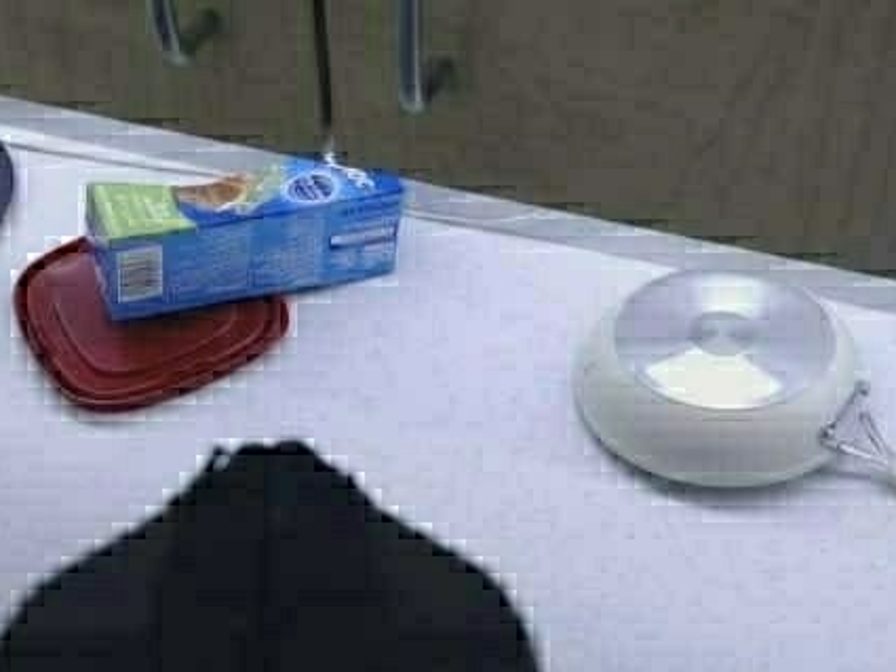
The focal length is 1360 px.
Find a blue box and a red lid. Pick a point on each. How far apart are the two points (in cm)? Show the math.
Blue box: at (294, 226), depth ~ 78.0 cm
Red lid: at (117, 365), depth ~ 78.9 cm
Difference in the image plane ~ 13.0 cm
Depth difference = 78.9 - 78.0 = 0.9 cm
Distance = sqrt(difference in the image plane**2 + depth difference**2) = sqrt(13.0**2 + 0.9**2) = 13.0 cm
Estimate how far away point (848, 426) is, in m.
0.72
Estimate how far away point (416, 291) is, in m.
0.83
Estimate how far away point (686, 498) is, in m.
0.72
